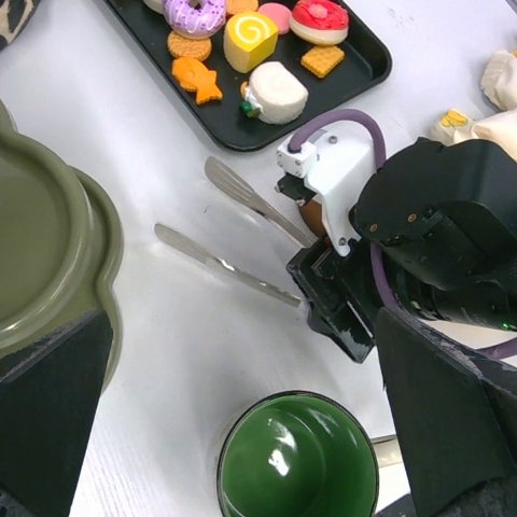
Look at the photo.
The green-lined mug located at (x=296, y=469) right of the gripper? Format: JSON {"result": true}
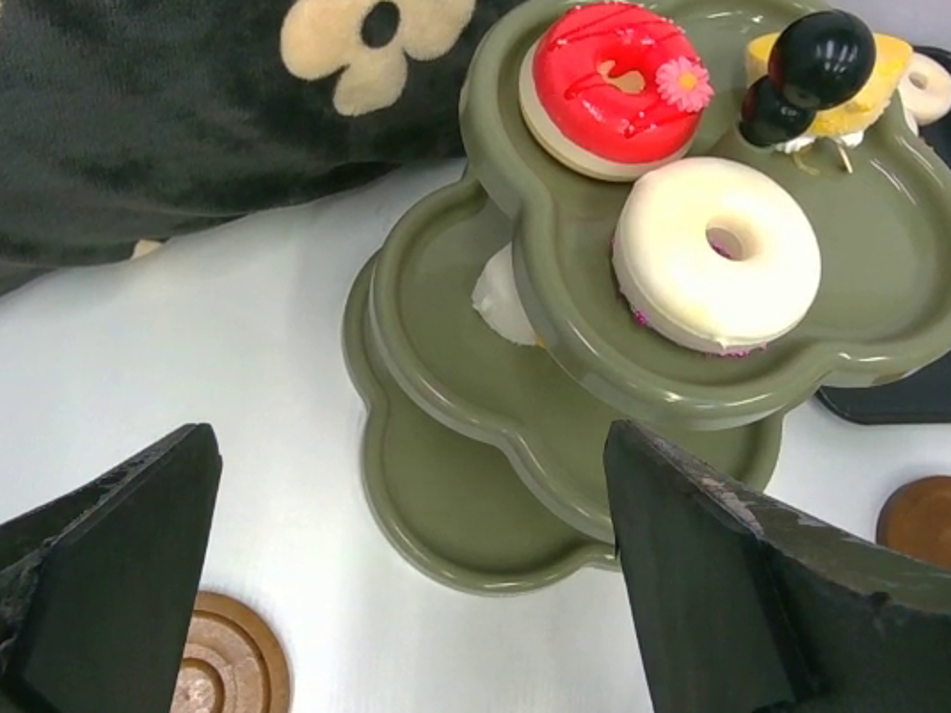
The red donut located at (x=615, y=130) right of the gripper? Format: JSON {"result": true}
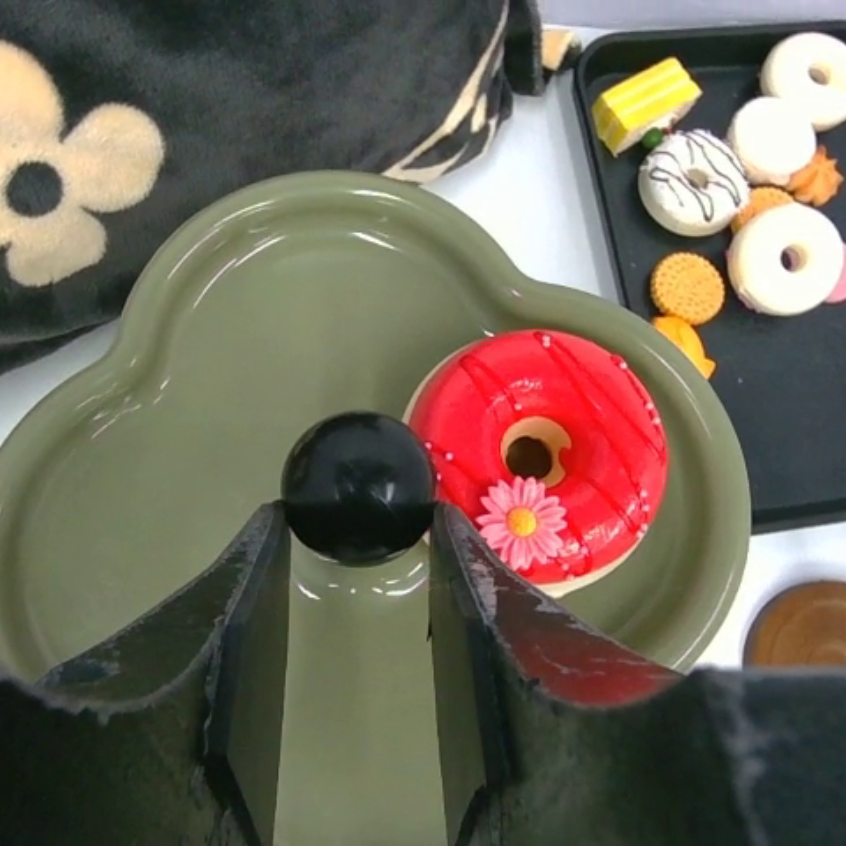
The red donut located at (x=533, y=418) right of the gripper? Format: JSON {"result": true}
